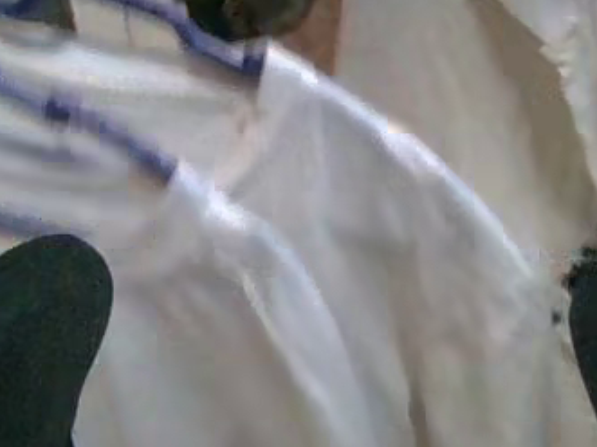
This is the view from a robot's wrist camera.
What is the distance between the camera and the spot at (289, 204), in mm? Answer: 266 millimeters
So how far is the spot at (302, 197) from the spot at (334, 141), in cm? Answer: 2.4 centimeters
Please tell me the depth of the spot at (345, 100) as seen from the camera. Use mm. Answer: 253 millimeters
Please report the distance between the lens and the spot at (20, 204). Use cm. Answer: 26.4 centimeters
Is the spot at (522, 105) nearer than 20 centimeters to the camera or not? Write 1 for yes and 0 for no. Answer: 0
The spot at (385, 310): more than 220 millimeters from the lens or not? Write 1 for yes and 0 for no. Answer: 1
